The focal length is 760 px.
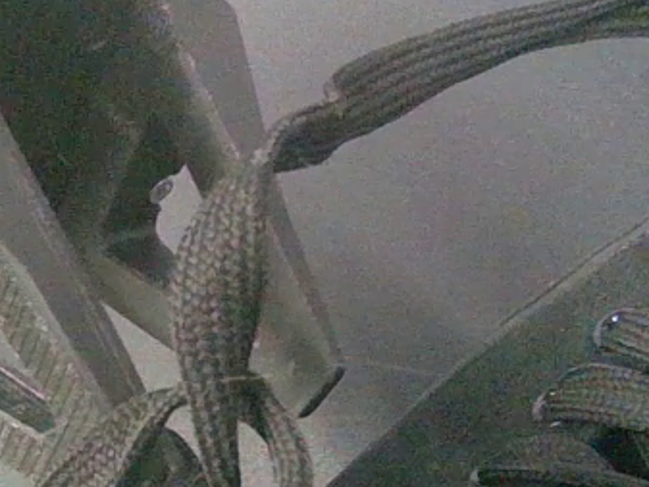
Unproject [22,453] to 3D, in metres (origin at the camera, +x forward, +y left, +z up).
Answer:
(0.095, 0.040, -0.028)

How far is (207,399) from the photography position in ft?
0.257

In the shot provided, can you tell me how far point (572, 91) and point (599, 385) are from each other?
11.4 cm

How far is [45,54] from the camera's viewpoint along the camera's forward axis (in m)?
0.117

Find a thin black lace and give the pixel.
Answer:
(222,295)

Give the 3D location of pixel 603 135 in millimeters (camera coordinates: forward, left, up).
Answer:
(203, -70, 27)

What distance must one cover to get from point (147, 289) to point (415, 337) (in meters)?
0.084

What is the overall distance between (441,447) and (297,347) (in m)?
0.044

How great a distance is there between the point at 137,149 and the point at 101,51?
18 millimetres

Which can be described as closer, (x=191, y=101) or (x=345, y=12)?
(x=191, y=101)

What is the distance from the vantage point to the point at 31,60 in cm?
11.6

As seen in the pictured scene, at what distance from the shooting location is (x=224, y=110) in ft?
0.401

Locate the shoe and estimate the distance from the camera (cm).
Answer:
(415, 486), 13.2 cm

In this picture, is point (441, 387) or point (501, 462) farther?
point (441, 387)

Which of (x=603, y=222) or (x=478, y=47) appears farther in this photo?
(x=603, y=222)

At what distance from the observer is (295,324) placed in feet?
0.350

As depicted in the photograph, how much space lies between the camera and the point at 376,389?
0.191 meters

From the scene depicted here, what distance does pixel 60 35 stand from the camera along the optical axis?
11.8 cm

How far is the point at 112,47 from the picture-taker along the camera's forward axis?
127 millimetres
